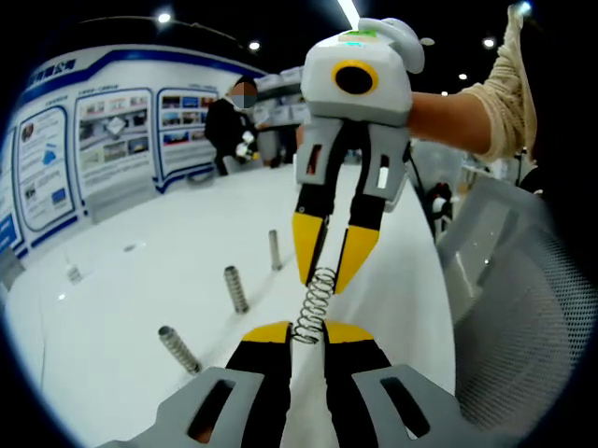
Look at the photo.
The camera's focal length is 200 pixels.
**From this vantage point, how far off is the spot at [216, 288]?
A: 236 millimeters
B: 474 millimeters
C: 950 millimeters**
A: 236 millimeters

**For this image, determine the depth of the spot at [155, 110].
A: 275 millimeters
B: 811 millimeters
C: 472 millimeters
D: 1393 millimeters**
D: 1393 millimeters

**What is the distance between the camera and the spot at [244, 258]?
A: 307 millimeters
B: 164 millimeters**
A: 307 millimeters

**How far back from the spot at [176, 276] is the spot at [203, 217] along the optical axis?
A: 136 millimeters
B: 241 millimeters**
B: 241 millimeters

**Quick one: depth of the spot at [144, 229]?
A: 444 millimeters
B: 887 millimeters**
A: 444 millimeters

